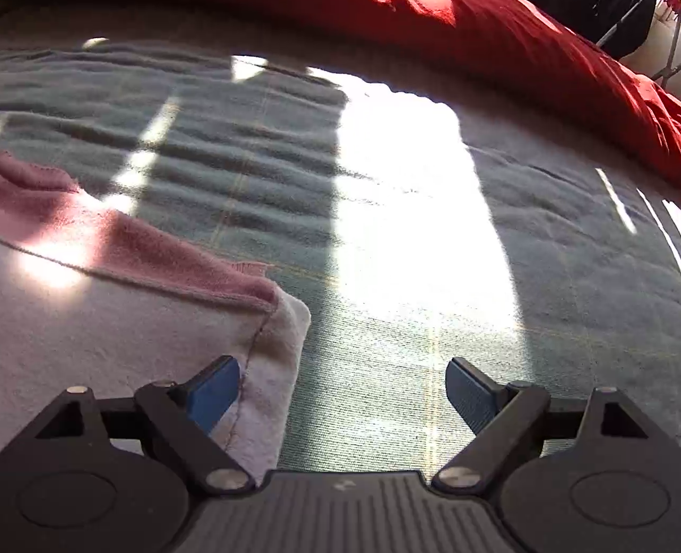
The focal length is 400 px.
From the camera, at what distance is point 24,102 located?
278mm

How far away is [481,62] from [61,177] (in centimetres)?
59.2

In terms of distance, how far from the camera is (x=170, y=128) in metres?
0.31

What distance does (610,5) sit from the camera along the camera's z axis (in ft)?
3.86

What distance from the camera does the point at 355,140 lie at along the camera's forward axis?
37.3 centimetres

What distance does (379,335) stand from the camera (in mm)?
248

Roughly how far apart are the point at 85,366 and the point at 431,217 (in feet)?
0.93

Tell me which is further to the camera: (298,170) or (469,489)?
(298,170)

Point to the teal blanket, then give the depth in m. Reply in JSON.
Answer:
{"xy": [401, 241], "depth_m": 0.306}

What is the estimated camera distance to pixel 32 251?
0.16 meters

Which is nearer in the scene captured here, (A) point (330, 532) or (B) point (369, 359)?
(A) point (330, 532)

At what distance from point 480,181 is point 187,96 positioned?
0.32 m

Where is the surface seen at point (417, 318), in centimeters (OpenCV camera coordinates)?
(5.3, 2.8, 26.5)

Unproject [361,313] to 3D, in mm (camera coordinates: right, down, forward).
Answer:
(13, 24, 254)

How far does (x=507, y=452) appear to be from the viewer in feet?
0.22

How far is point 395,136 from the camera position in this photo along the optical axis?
1.307ft

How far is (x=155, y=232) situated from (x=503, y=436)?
19.9 cm

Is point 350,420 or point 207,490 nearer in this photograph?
point 207,490
